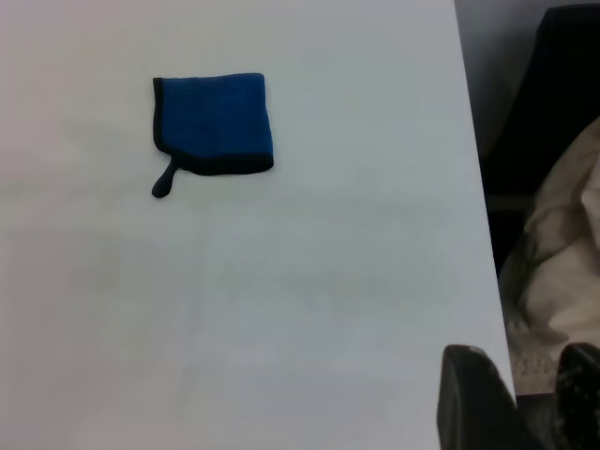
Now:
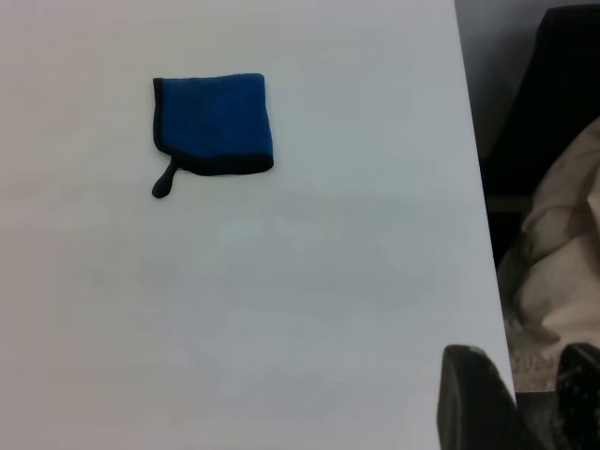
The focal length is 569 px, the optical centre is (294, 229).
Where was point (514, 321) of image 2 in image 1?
[520, 323]
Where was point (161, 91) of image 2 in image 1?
[161, 91]
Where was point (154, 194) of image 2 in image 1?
[153, 194]
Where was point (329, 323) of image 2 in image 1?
[330, 324]
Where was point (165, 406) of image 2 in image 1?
[165, 407]
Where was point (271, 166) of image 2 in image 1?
[271, 166]
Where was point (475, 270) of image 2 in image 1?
[477, 270]
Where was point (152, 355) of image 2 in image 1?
[152, 356]
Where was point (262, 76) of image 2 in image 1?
[262, 75]
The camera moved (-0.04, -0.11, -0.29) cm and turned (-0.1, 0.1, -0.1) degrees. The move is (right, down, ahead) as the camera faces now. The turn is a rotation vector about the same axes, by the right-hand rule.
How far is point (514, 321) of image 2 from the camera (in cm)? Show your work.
Match in image 1: (520, 323)
Lens distortion: small
With the camera's turn undone = (520, 323) rotated by (0.1, -0.1, 0.1) degrees = (519, 322)
Disparity in x = 519 - 514 = 5 px, too small to triangulate
Estimated depth: about 70.8 cm
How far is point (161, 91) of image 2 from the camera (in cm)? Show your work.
Match in image 1: (161, 91)
Lens distortion: small
With the camera's turn undone = (161, 91) rotated by (0.1, -0.1, 0.1) degrees = (160, 90)
Disparity in x = 160 - 161 = -1 px, too small to triangulate
Estimated depth: about 58.3 cm
